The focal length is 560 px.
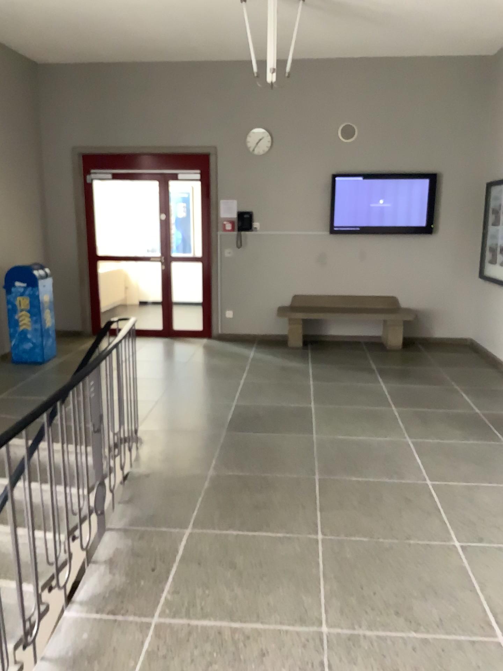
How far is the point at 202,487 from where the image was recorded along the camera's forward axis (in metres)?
3.40

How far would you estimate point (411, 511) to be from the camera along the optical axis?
3.12 meters

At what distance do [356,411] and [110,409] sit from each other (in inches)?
85.2

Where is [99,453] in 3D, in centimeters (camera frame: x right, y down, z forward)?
(-79, 66, 294)

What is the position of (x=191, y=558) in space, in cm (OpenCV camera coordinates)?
(-28, 110, 269)

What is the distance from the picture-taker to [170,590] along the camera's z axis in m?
2.47

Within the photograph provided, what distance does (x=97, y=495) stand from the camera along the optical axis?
9.39 ft

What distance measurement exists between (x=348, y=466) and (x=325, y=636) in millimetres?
1551

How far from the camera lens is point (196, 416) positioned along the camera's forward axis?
15.1 feet

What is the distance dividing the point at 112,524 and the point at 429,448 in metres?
2.23

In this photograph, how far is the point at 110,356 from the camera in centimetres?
373

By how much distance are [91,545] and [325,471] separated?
5.02 feet

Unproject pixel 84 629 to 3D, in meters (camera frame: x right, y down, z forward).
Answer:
(-0.66, 1.19, 2.22)

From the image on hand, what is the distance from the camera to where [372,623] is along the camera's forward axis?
2264 millimetres

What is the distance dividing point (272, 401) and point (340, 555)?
90.4 inches

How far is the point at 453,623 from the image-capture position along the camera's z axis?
227cm

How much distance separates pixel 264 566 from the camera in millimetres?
2635
